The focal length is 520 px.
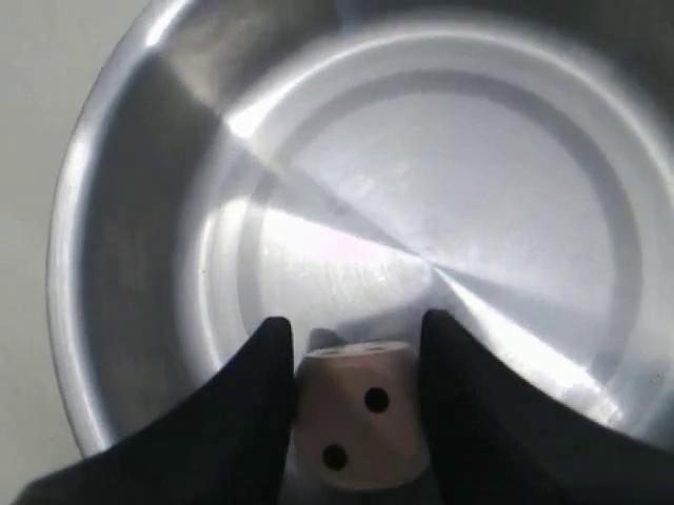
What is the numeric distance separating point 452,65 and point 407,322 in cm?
8.0

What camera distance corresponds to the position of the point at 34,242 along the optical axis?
0.179m

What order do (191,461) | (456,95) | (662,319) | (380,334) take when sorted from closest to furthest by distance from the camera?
(191,461)
(380,334)
(662,319)
(456,95)

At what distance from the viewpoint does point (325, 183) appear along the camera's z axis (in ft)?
0.532

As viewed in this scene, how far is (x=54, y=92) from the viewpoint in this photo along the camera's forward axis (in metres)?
0.187

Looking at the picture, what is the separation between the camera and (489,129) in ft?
0.516

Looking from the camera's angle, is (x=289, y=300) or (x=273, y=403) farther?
(x=289, y=300)

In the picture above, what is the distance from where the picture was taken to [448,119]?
0.524ft

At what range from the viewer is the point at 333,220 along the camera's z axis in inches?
6.30

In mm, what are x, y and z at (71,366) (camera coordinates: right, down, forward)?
(-61, 31, 121)

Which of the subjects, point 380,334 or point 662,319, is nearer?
point 380,334

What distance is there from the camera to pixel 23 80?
19.0cm

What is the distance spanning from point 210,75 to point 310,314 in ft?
0.249

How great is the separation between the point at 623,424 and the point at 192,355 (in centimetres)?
11.9

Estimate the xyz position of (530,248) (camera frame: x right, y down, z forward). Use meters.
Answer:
(0.056, 0.005, 0.150)

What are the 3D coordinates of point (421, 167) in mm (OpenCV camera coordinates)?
(26, -20, 159)

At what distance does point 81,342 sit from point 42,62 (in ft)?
0.393

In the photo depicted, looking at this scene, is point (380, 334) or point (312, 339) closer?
point (380, 334)

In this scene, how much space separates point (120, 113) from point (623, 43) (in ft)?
0.434

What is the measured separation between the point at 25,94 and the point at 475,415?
0.191 m

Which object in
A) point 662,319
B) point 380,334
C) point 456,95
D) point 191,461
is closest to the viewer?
point 191,461

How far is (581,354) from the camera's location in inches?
5.62

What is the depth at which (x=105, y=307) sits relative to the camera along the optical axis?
13.2 centimetres
